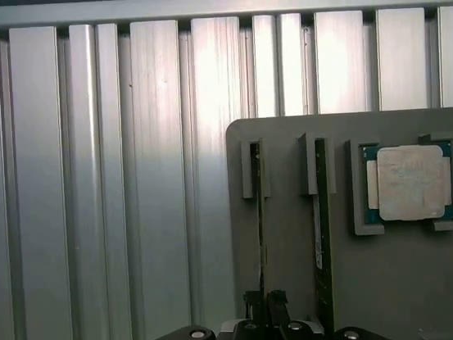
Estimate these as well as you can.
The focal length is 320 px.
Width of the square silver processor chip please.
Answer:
The physical width of the square silver processor chip comes out to 3.9 centimeters.
